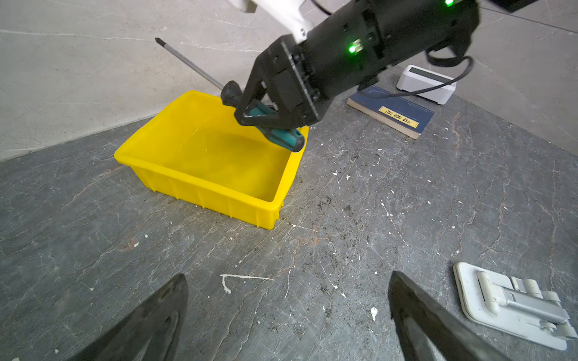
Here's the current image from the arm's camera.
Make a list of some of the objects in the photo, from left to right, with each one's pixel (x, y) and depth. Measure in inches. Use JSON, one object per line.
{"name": "yellow plastic bin", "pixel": [195, 150], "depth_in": 15.5}
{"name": "blue book", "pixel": [410, 118], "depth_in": 19.4}
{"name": "white plastic box", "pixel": [413, 78], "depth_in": 21.7}

